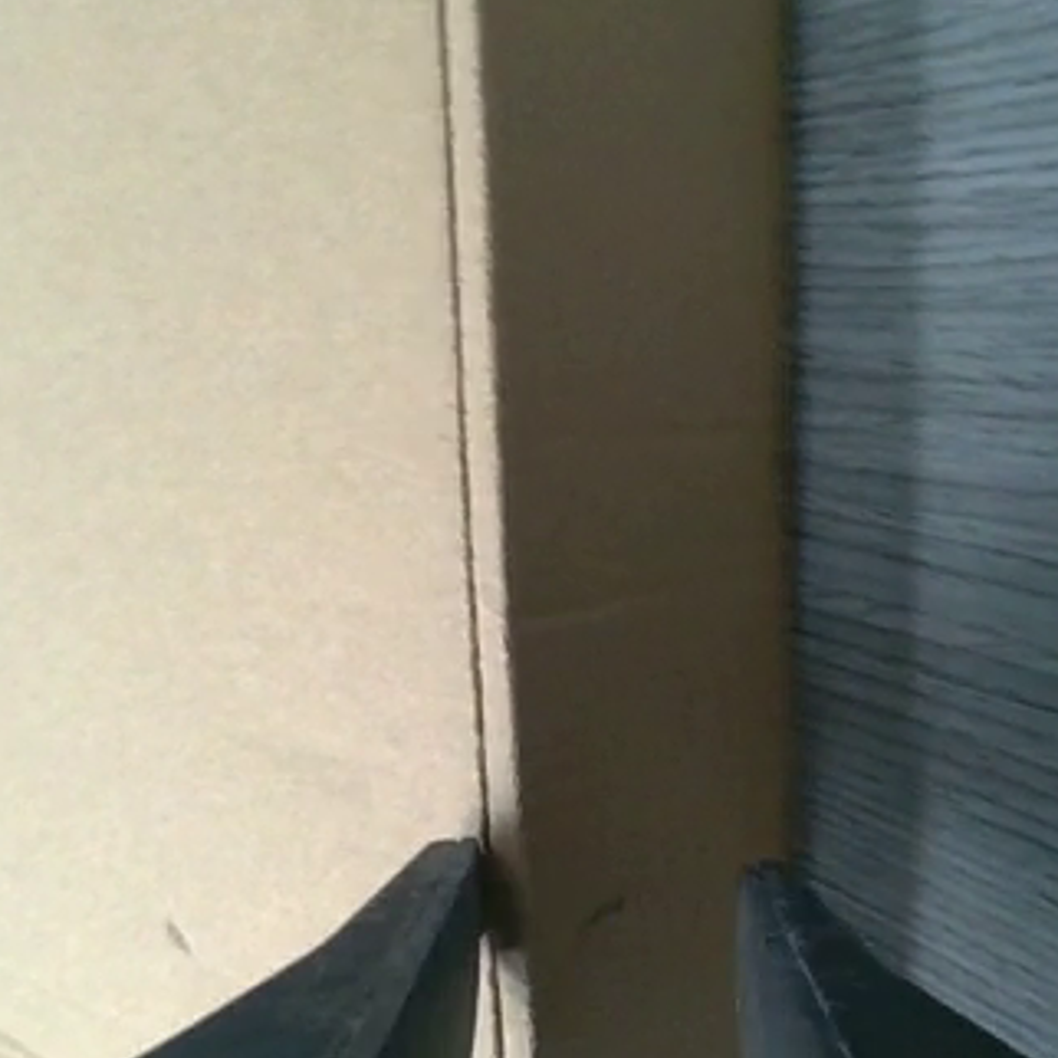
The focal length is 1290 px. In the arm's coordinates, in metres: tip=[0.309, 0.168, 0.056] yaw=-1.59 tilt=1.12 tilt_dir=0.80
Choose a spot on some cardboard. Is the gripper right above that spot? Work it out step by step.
Cardboard: at (215, 363)
Going straight down, the gripper lands at: (608, 877)
Gap right in the image ≈ -0.048 m
Gap up in the image ≈ 0.058 m
Image right, in the arm's axes = (cos(yaw), sin(yaw)) = (cos(-1.59), sin(-1.59)) = (-0.019, -1.000)
Image up, in the arm's axes = (-sin(yaw), cos(yaw)) = (1.000, -0.019)
Move = gap right × image right + gap up × image up = -0.048 × (-0.019, -1.000) + 0.058 × (1.000, -0.019) = (0.059, 0.047) m
New position = tip + move = (0.309, 0.168) + (0.059, 0.047) = (0.368, 0.215) m
Distance to move = √(0.059² + 0.047²) = 0.075 m
Lined up (within 0.02 m)? 0.075 ≥ 0.02, so no
